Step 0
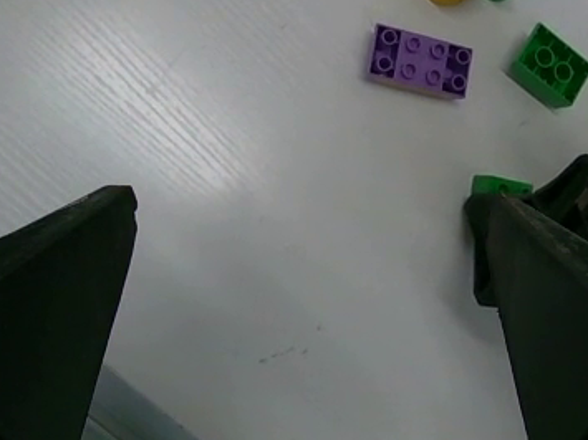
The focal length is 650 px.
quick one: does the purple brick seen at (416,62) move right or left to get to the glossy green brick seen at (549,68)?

right

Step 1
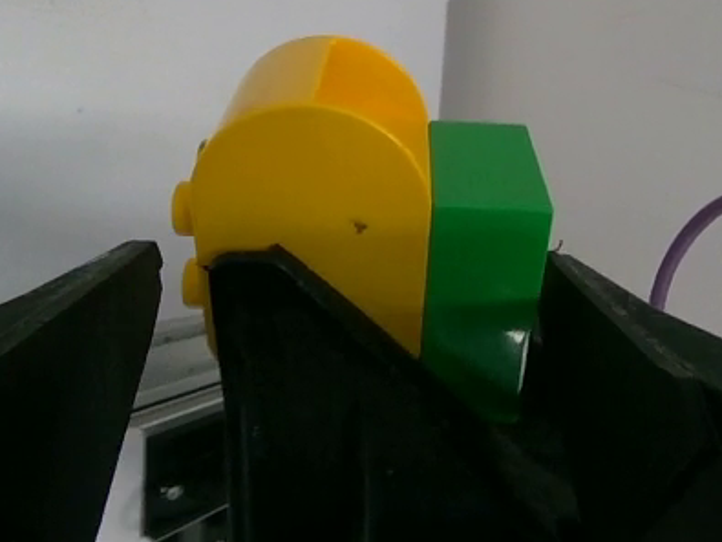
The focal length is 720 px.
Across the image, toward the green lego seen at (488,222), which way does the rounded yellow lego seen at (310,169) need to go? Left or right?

right

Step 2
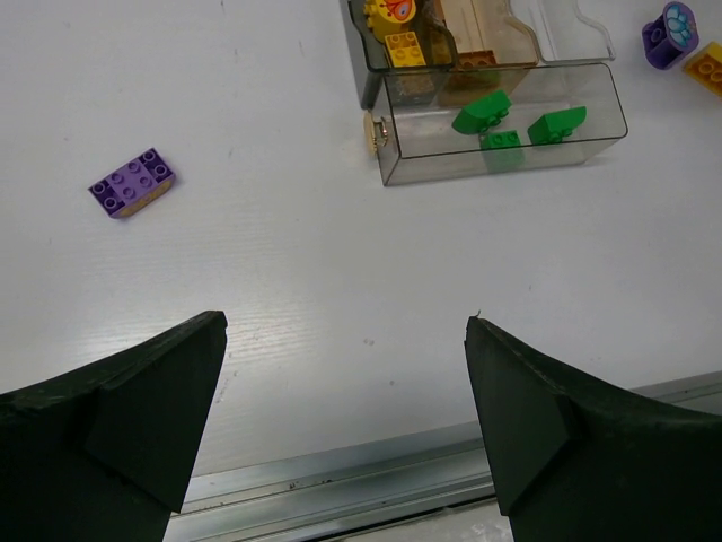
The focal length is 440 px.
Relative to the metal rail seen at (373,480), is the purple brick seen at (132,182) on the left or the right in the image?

left

